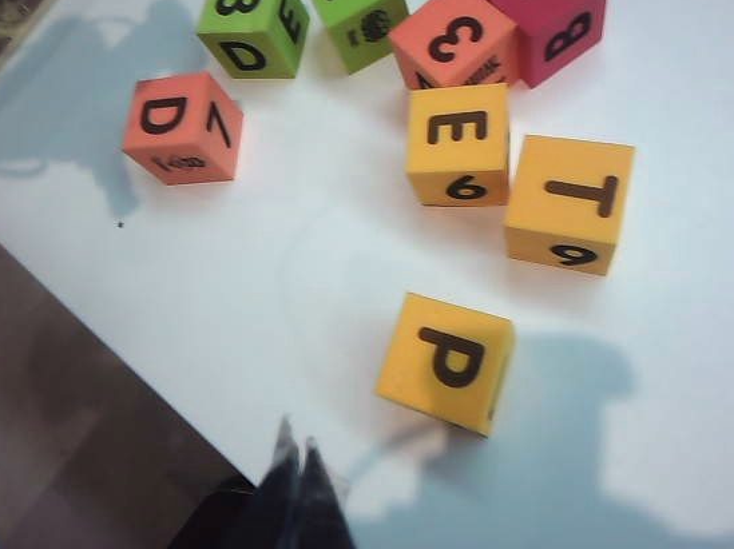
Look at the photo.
Input: When the wrist drifts left in the image from above the green block @ (256, 18), is it going toward or away from the P-topped block @ (448, 354)?
Output: Away from
Input: From the camera's view, which way should the gripper move to get away from the green block @ (256, 18): left or right?
Output: Right
Input: If you slide a sheet of paper down over the printed photo from its top edge, which of the green block @ (256, 18) or the P-topped block @ (448, 354) gets hidden first?
Output: The green block
